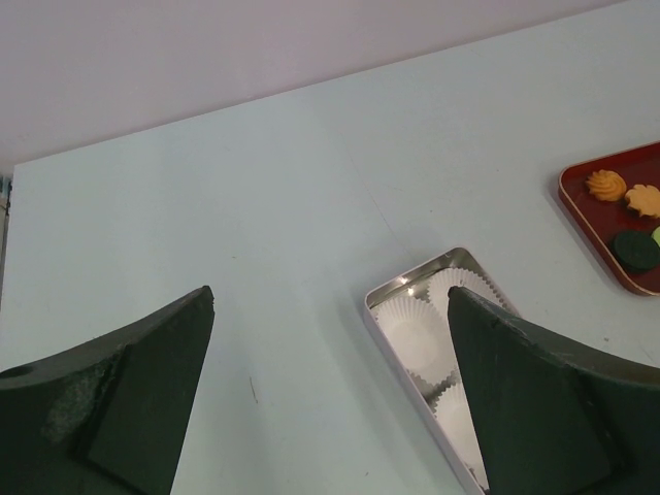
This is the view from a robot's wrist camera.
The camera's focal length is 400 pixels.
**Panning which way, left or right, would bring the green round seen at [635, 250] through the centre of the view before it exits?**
Right.

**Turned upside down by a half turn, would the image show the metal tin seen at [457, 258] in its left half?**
Yes.

